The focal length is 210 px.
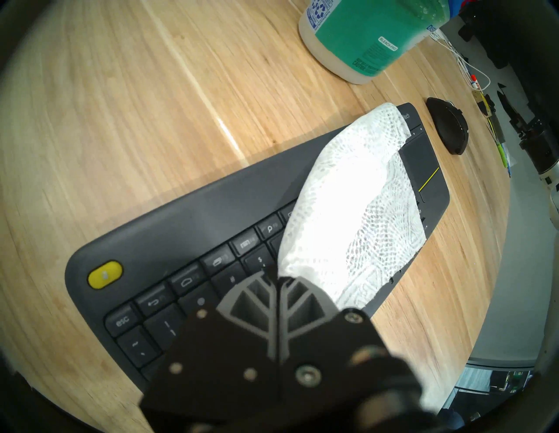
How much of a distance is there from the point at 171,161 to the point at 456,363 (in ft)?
1.317

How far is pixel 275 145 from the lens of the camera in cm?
15.6

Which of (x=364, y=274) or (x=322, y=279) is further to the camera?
(x=364, y=274)

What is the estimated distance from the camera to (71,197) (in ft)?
0.308

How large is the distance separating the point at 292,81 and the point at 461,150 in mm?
309

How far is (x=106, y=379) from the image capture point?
84 mm

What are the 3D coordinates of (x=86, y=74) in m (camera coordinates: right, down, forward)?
(-0.124, -0.091, 0.104)

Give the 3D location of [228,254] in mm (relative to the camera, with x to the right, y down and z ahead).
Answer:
(-26, 21, 110)

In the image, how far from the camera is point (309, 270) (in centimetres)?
12.5

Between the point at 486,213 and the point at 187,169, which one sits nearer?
the point at 187,169

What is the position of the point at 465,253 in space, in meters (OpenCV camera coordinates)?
(0.275, 0.057, 0.272)

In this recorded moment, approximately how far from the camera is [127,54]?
11.8 cm

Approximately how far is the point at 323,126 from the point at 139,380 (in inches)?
8.40

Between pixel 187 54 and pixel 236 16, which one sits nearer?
pixel 187 54

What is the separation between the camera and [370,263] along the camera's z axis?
0.509ft

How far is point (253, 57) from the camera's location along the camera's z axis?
0.165 meters

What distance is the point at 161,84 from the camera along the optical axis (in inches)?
4.98

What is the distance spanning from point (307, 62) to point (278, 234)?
17.6 centimetres

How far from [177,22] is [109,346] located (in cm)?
22.2

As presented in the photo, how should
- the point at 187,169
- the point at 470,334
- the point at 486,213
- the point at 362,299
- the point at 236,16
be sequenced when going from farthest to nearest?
the point at 486,213 > the point at 470,334 > the point at 236,16 > the point at 362,299 > the point at 187,169

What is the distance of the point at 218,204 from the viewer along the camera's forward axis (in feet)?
0.368

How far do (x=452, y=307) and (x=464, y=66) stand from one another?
101.7 centimetres

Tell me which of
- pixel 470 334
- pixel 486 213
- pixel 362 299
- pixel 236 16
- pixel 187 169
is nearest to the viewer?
pixel 187 169
